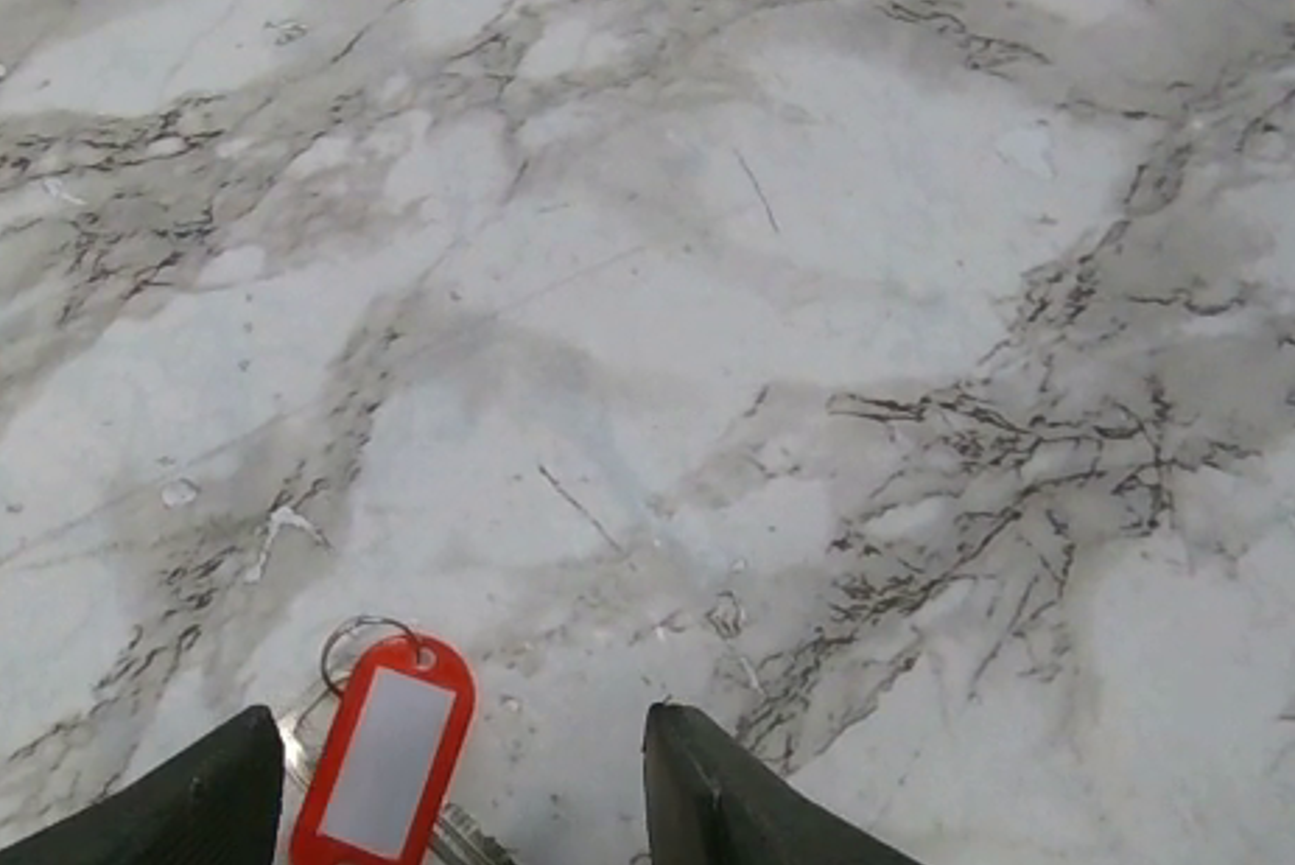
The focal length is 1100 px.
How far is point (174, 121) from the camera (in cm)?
21.5
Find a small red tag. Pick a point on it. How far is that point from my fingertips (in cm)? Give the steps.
Where the fingertips would meet: pixel (463, 730), depth ~ 14.9 cm
Small red tag: pixel (359, 844), depth ~ 18.3 cm
Ahead = object depth - fingertip depth = 18.3 - 14.9 = 3.4 cm
Right of the fingertips ~ -1.9 cm
Down from the fingertips ~ 2.3 cm
Distance = sqrt(ahead**2 + right**2 + down**2) = sqrt(3.4**2 + (-1.9)**2 + 2.3**2) = 4.5 cm
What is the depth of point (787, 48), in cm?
24.5
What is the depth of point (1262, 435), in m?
0.239
